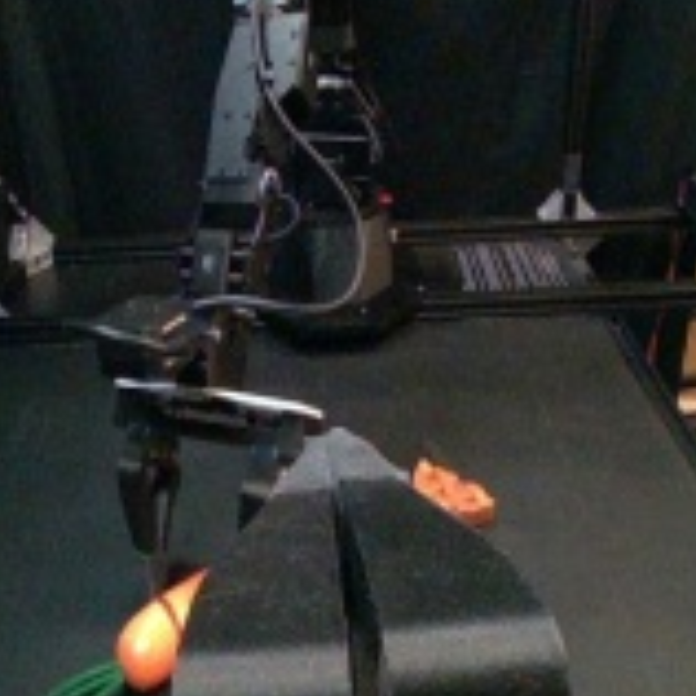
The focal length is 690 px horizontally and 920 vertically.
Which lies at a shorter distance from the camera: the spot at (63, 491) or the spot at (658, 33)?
the spot at (63, 491)
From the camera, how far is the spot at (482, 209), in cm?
108.6 centimeters
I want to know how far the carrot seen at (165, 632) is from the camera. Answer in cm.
49.2 centimeters
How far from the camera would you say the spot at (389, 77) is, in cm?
101.3 centimeters
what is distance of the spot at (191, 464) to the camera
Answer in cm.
68.8 centimeters
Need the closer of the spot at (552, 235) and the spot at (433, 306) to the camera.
the spot at (433, 306)
